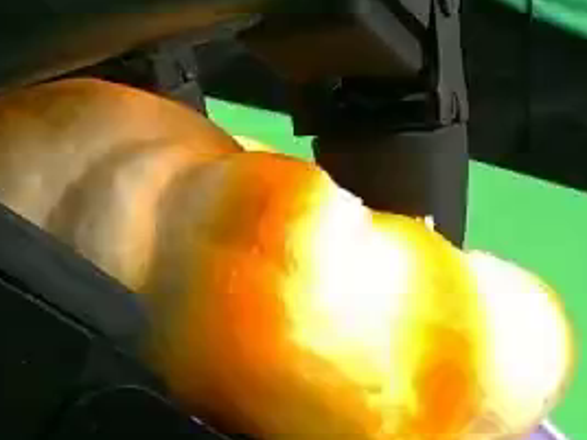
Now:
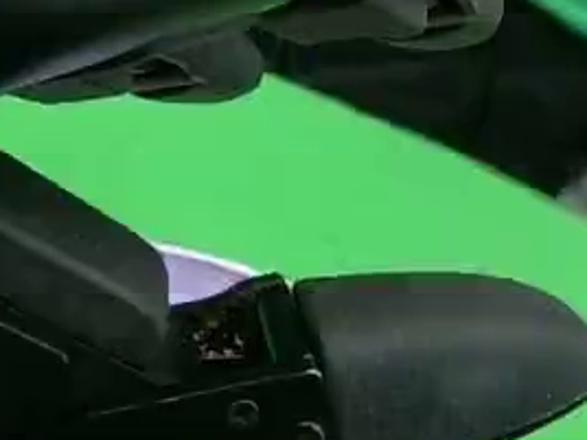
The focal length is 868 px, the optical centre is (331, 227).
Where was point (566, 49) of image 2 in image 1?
out of view
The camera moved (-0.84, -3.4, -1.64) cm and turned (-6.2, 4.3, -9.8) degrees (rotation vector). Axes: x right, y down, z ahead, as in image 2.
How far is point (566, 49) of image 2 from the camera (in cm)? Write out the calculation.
Match in image 1: out of view, so can't triangulate
Estimated depth ~ 87.0 cm
